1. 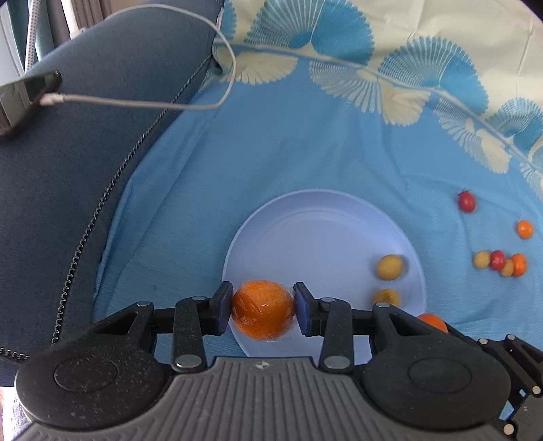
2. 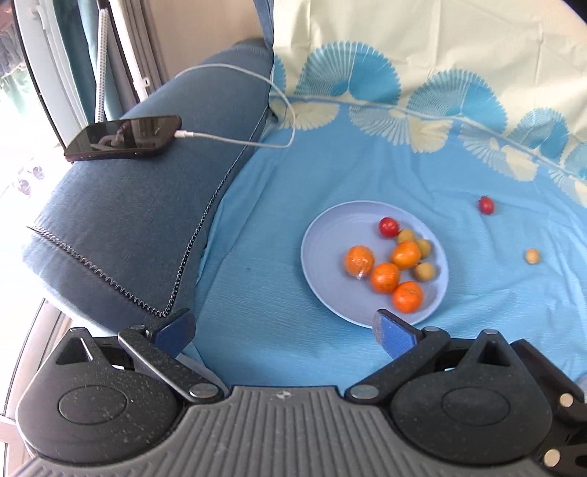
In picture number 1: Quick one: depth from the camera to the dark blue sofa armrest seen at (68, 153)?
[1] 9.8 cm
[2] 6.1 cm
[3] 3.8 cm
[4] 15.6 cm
4
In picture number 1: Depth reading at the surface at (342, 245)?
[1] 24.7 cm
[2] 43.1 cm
1
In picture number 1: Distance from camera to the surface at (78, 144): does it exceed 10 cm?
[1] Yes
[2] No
1
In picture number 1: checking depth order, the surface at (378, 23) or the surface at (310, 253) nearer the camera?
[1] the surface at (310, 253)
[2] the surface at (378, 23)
1
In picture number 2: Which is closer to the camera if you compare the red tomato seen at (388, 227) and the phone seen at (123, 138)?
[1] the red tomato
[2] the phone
2
